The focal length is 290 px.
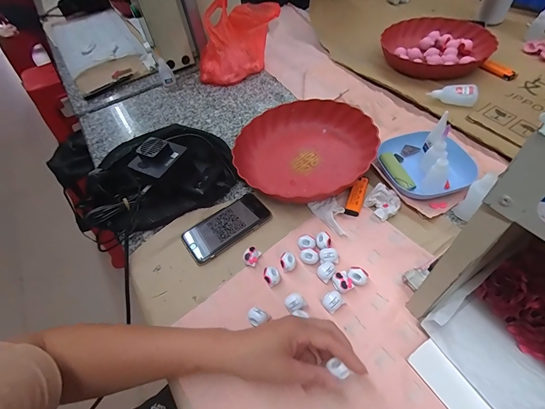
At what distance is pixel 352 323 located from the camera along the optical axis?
36.1cm

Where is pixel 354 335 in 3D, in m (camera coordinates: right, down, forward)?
(0.099, 0.159, 0.352)

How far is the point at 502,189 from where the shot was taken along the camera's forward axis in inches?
7.18

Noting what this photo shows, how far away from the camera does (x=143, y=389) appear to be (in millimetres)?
470

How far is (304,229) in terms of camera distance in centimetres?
44.6

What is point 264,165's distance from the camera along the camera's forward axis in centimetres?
54.0

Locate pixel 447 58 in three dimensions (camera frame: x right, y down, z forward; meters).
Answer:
(0.409, -0.340, 0.680)

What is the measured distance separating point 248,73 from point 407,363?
2.332 feet

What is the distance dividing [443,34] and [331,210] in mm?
667

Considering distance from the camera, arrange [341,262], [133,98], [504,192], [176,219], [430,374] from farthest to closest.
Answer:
[133,98] > [176,219] > [341,262] > [430,374] > [504,192]

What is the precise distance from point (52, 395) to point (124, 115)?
2.162ft

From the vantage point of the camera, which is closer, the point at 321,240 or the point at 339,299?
the point at 339,299

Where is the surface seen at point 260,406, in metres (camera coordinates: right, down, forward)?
(-0.013, 0.228, 0.327)

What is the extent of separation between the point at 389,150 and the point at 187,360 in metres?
0.46

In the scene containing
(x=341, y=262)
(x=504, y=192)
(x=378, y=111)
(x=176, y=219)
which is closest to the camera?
(x=504, y=192)

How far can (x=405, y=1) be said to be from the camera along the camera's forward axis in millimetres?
979

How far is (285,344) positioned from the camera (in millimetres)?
297

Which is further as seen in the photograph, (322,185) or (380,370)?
(322,185)

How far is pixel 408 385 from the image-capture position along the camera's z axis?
31.3cm

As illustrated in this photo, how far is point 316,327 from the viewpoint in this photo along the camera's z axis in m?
0.32

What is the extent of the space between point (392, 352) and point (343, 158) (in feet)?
1.03

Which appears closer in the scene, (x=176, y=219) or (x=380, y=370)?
(x=380, y=370)

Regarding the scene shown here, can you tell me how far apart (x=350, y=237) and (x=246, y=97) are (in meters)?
0.45
